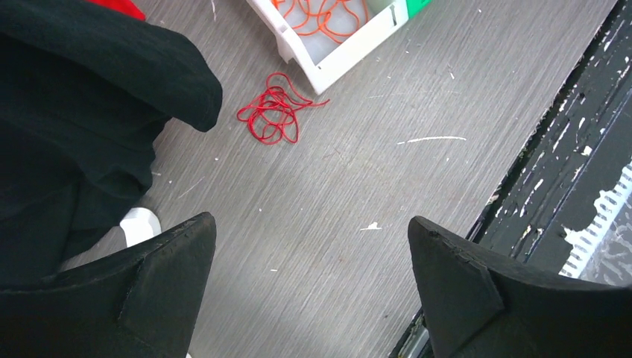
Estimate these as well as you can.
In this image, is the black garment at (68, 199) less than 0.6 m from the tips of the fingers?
yes
